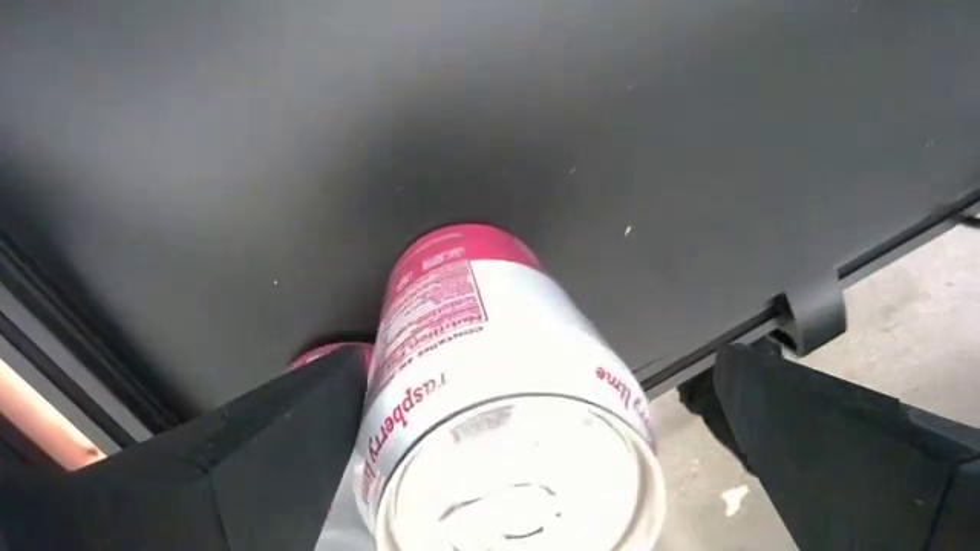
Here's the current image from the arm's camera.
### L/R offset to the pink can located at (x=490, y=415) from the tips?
Left by 0.4 in.

